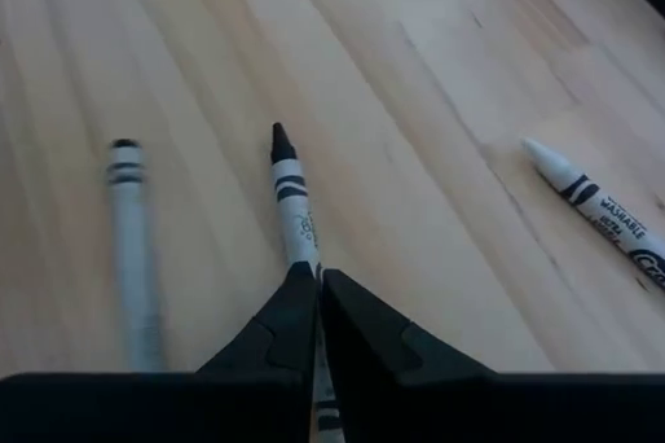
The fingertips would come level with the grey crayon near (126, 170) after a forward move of 1.3 cm.
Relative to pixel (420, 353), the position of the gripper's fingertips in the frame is higher.
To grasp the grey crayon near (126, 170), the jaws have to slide left.
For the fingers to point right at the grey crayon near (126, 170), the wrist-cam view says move up.
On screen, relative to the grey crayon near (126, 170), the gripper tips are lower.
